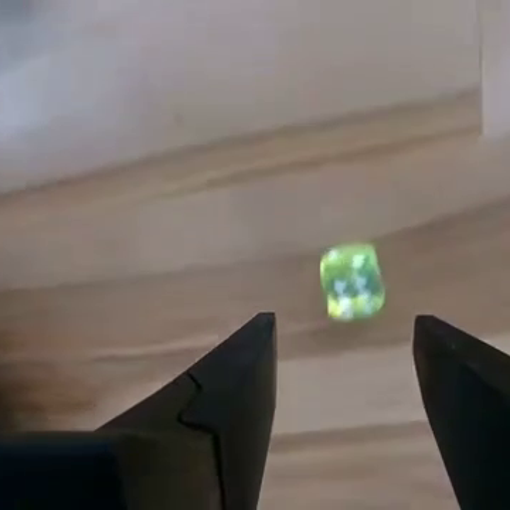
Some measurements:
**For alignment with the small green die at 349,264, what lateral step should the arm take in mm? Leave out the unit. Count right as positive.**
2

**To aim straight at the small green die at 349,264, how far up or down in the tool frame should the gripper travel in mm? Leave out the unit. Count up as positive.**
14

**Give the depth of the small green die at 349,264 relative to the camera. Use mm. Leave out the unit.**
117

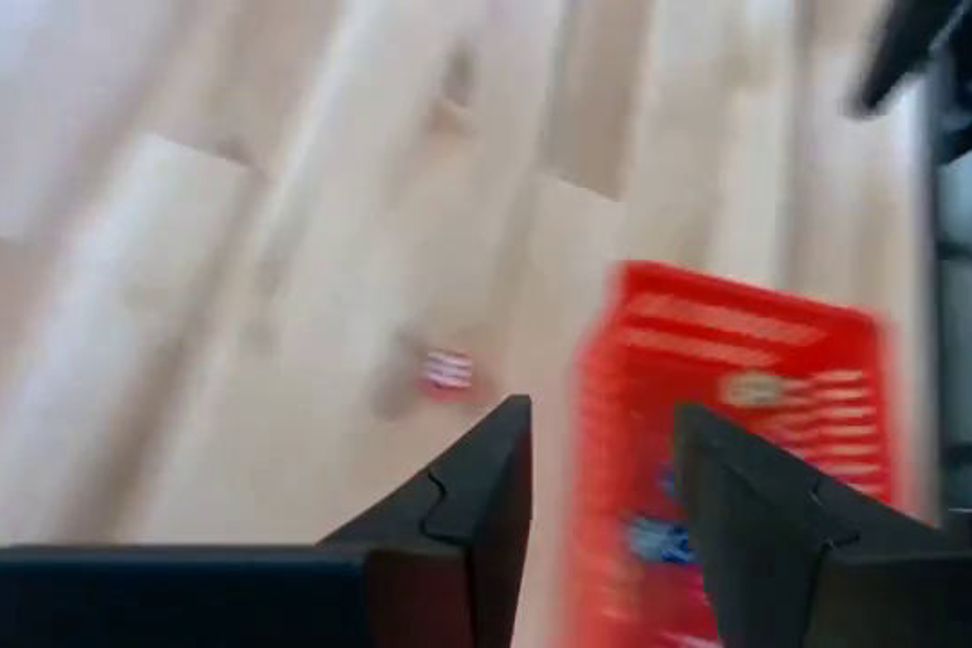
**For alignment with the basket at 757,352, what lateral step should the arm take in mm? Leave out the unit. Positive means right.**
75

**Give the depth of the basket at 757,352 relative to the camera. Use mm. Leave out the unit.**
239

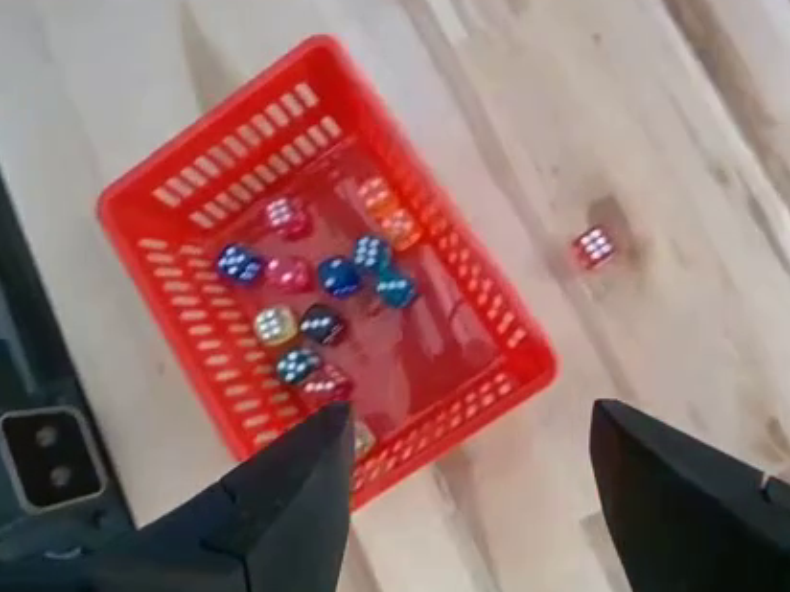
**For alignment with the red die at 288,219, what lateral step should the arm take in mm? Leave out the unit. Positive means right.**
-69

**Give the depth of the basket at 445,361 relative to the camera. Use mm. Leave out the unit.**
267

